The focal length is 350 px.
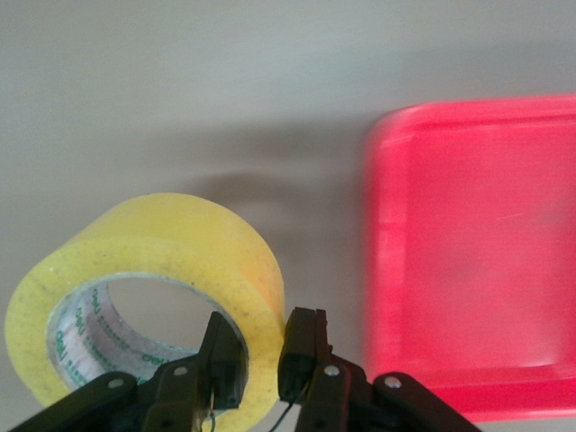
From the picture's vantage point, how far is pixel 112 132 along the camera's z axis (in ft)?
0.964

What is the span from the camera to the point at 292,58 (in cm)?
27.8

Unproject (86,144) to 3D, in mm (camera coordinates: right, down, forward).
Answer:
(-175, -63, 296)

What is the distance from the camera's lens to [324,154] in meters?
0.303

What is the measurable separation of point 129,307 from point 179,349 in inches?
7.47

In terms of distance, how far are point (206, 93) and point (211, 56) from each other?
29mm

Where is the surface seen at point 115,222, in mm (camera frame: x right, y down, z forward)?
(-64, 2, 127)

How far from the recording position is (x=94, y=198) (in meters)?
0.312

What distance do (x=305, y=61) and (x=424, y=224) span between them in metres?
0.179

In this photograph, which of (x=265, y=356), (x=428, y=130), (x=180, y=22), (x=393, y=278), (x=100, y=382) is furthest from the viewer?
(x=393, y=278)

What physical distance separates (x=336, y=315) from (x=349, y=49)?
0.247 m

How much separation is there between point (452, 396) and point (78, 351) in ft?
1.262

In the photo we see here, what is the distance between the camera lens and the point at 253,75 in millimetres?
281

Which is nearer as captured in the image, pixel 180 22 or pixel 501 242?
pixel 180 22

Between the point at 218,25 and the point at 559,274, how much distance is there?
392 millimetres

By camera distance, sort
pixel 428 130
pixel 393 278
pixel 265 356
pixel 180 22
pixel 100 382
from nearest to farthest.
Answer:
pixel 100 382 < pixel 265 356 < pixel 180 22 < pixel 428 130 < pixel 393 278

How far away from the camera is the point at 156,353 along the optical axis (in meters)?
0.182

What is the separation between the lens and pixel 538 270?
34.2 cm

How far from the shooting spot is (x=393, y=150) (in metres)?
0.277

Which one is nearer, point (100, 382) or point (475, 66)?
point (100, 382)

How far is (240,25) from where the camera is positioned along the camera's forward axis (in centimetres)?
27.0

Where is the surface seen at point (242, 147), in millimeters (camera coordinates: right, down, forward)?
(-41, -60, 300)

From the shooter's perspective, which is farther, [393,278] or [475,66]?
[393,278]
